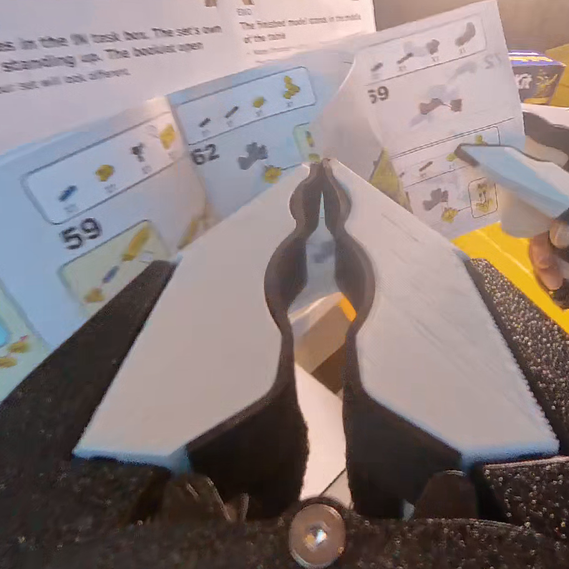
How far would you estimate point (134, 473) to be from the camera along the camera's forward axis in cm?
6.8

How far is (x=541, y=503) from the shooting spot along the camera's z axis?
2.38 inches

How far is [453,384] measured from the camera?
74 millimetres

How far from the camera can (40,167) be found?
0.176 m

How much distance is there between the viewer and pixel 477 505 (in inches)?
2.42
